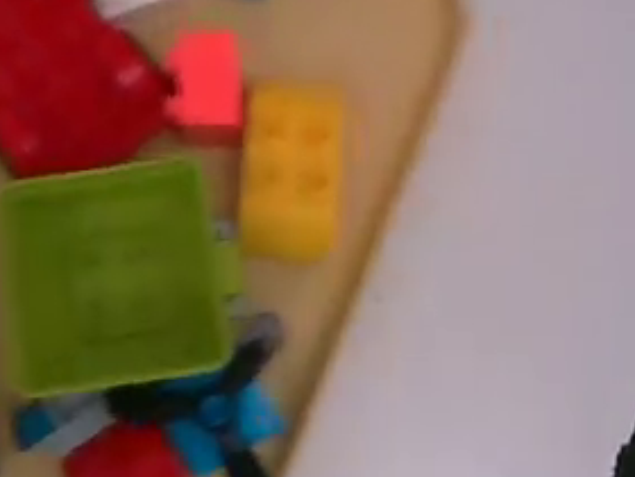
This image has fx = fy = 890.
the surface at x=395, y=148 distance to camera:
32.5 centimetres.
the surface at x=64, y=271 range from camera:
27.7 centimetres.
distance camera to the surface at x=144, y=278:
27.7 centimetres.
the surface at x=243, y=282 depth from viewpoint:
31.1 centimetres.
